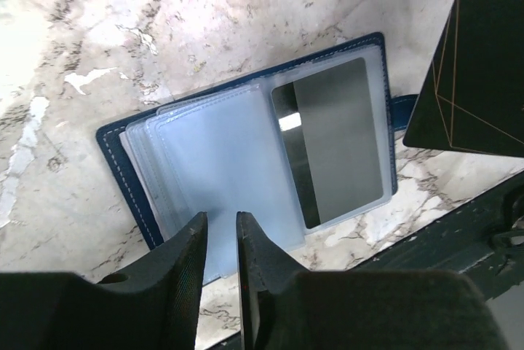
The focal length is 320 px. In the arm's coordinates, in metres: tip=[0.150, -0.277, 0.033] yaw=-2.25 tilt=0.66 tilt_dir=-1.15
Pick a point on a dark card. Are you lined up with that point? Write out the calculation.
Dark card: at (493, 73)
Spot straight below the gripper: (211, 205)
Gap right in the image ≈ 0.065 m
Gap up in the image ≈ 0.064 m
Image right, in the arm's axes = (cos(yaw), sin(yaw)) = (cos(-2.25), sin(-2.25)) = (-0.628, -0.778)
Image up, in the arm's axes = (-sin(yaw), cos(yaw)) = (0.778, -0.628)
Move = gap right × image right + gap up × image up = 0.065 × (-0.628, -0.778) + 0.064 × (0.778, -0.628) = (0.009, -0.091) m
Goal = tip + move = (0.150, -0.277) + (0.009, -0.091) = (0.159, -0.368) m
Length of the move = √(0.009² + (-0.091)²) = 0.091 m
Lined up (within 0.02 m)? 0.091 ≥ 0.02, so no
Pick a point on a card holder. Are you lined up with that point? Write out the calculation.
Card holder: at (113, 157)
Spot straight below the gripper: (211, 205)
Gap right in the image ≈ -0.045 m
Gap up in the image ≈ 0.028 m
Image right, in the arm's axes = (cos(yaw), sin(yaw)) = (cos(-2.25), sin(-2.25)) = (-0.628, -0.778)
Image up, in the arm's axes = (-sin(yaw), cos(yaw)) = (0.778, -0.628)
Move = gap right × image right + gap up × image up = -0.045 × (-0.628, -0.778) + 0.028 × (0.778, -0.628) = (0.050, 0.017) m
Goal = tip + move = (0.150, -0.277) + (0.050, 0.017) = (0.200, -0.260) m
Length of the move = √(0.050² + 0.017²) = 0.053 m
Lined up (within 0.02 m)? 0.053 ≥ 0.02, so no
